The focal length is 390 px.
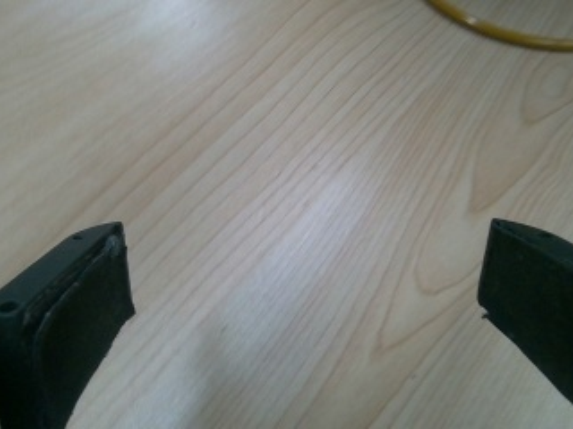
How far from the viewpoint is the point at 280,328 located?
6.35 inches

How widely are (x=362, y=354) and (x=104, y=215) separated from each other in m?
0.132

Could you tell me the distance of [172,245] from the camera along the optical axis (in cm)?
17.6

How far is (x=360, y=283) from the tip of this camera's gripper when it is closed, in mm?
66

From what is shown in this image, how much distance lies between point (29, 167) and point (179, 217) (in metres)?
0.086

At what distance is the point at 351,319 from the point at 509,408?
6.4cm

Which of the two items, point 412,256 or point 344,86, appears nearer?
point 412,256

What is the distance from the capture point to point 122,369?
154 mm

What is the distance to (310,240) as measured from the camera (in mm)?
177

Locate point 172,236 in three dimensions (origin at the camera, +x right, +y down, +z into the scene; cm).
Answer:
(-5.3, 1.0, 17.8)

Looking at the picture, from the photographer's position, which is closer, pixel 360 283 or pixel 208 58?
pixel 360 283

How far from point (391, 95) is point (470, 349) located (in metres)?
0.128

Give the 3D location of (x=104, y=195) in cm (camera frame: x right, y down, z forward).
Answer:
(-8.9, -0.9, 18.6)

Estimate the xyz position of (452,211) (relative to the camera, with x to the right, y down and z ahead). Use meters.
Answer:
(0.075, -0.001, 0.180)

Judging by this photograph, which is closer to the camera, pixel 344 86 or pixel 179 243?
pixel 179 243

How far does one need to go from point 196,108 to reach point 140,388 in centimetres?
13.8

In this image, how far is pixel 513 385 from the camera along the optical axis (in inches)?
5.96

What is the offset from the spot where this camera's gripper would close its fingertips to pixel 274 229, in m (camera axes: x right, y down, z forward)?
(-0.008, -0.001, 0.065)

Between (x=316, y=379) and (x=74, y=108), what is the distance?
0.609ft

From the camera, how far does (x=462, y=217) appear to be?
0.587 feet

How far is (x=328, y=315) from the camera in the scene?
6.43 inches

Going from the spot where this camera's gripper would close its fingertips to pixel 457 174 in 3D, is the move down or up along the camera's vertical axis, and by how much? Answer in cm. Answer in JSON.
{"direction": "up", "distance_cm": 2.7}

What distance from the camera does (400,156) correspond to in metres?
0.193

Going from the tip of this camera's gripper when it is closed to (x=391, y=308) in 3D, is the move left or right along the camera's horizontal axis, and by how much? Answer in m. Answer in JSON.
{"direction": "right", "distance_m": 0.041}

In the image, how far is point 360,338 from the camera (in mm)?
158
